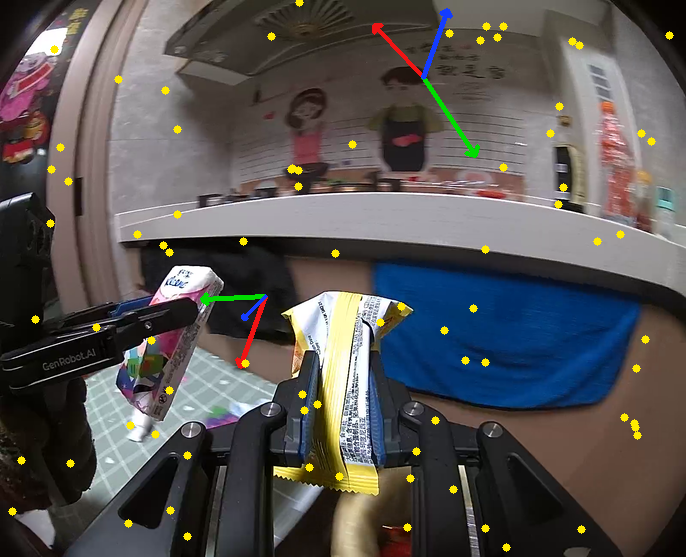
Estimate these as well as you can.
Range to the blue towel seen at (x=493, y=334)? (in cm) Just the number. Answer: 25.9
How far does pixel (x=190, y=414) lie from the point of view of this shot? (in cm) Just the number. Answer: 37.8
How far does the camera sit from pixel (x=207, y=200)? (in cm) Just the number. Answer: 75.7
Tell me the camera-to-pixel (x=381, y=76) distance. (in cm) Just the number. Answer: 69.5
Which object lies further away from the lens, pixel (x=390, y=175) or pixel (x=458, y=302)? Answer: pixel (x=390, y=175)
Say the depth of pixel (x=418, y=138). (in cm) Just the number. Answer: 72.6
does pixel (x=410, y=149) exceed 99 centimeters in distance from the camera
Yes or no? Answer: no
